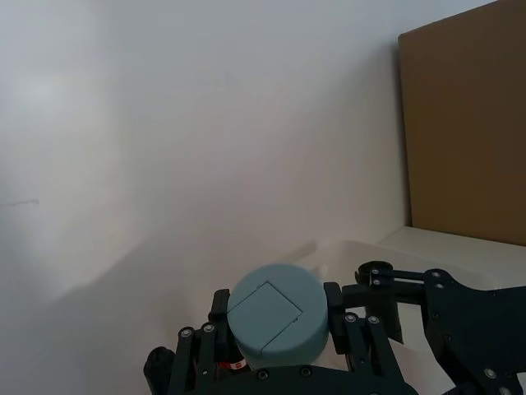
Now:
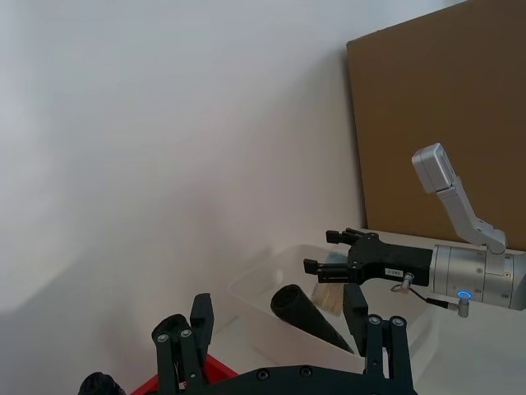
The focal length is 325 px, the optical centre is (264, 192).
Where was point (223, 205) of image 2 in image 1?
[271, 198]
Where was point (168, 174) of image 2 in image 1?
[222, 166]
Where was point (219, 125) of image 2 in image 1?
[269, 119]
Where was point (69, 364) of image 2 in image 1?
[130, 339]
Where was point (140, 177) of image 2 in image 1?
[196, 168]
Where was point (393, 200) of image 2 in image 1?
[442, 199]
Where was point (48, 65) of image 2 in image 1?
[119, 62]
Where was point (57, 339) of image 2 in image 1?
[121, 315]
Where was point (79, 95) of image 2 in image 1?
[144, 90]
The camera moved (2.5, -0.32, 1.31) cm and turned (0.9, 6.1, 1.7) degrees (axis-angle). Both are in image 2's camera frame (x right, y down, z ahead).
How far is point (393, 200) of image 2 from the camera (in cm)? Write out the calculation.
Match in image 1: (442, 199)
Lens distortion: small
Without the rotation = (442, 199) rotated by (-0.9, -6.1, -1.7) degrees = (400, 199)
Disparity in x = 400 − 393 = 7 px, too small to triangulate
Depth by eye ≈ 86.7 cm
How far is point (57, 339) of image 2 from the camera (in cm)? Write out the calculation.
Match in image 1: (121, 315)
Lens distortion: small
Without the rotation = (121, 315) rotated by (-0.9, -6.1, -1.7) degrees = (81, 333)
Disparity in x = 81 − 57 = 24 px
Pixels from centre = 81 − 264 = -183 px
Depth = (focal length × move right − pixels from centre × move ahead) ÷ disparity = (325 × 2.5 − (-183) × 1.31) ÷ 24 = (812.5 − (-239.73)) ÷ 24 = 1052.23 ÷ 24 = 43.8 cm
